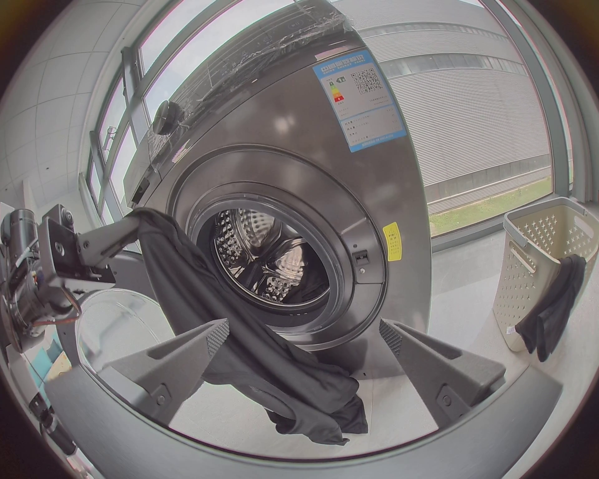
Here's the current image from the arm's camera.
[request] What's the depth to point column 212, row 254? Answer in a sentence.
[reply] It's about 373 millimeters away.
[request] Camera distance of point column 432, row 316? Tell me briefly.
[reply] Close to 462 millimeters.
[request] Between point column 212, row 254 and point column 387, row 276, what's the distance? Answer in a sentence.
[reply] My estimate is 379 millimeters.
